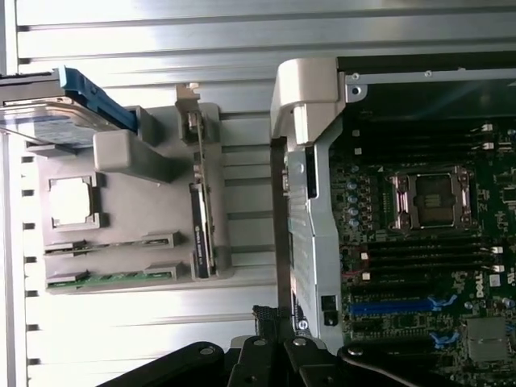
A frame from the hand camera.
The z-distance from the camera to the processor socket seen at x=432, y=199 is 35.9 cm.
